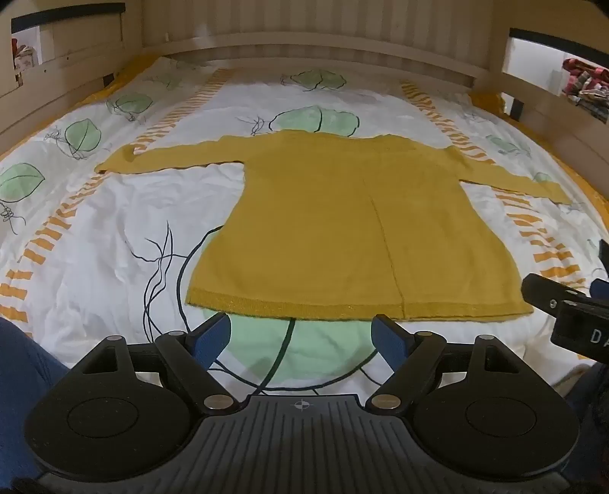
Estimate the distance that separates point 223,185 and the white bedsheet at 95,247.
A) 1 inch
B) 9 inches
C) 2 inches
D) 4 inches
B

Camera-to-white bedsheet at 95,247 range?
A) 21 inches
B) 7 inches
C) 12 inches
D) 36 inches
C

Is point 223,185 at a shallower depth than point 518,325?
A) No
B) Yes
A

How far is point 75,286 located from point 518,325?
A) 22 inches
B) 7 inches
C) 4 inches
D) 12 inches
A

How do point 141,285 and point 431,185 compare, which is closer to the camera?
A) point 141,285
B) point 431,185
A

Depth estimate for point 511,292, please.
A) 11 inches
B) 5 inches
A

